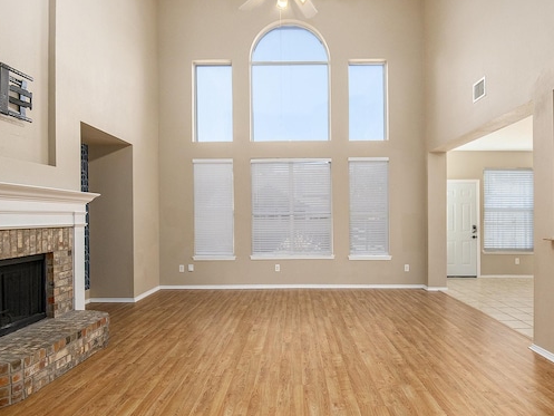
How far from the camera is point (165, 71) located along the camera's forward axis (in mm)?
6895

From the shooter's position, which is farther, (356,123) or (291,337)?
(356,123)

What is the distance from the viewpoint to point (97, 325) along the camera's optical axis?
3657mm

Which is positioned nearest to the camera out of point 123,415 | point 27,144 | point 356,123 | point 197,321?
point 123,415

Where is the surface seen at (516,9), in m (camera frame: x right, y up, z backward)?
(2.40, 1.99, -3.56)

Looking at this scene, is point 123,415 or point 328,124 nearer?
point 123,415

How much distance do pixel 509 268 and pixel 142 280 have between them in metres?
7.34

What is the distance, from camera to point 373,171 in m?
6.60

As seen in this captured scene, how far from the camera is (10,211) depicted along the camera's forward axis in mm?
3358

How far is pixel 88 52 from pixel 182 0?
2.93 meters

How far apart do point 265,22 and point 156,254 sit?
462cm

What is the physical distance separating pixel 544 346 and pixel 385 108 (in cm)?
471

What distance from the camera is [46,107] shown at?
397cm

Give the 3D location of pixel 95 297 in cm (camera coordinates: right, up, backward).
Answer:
(-282, -140, -593)

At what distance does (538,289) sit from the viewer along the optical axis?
10.8 ft

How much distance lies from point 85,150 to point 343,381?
16.8 feet

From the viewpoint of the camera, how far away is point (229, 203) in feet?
22.2

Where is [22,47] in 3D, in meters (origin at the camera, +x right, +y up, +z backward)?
(-2.37, 1.50, -3.68)

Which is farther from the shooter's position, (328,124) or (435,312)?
(328,124)

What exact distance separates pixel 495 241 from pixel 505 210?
0.72 m

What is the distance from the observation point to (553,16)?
9.81ft

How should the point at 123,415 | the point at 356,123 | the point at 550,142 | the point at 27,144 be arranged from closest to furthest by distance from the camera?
1. the point at 123,415
2. the point at 550,142
3. the point at 27,144
4. the point at 356,123

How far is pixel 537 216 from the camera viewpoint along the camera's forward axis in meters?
3.35
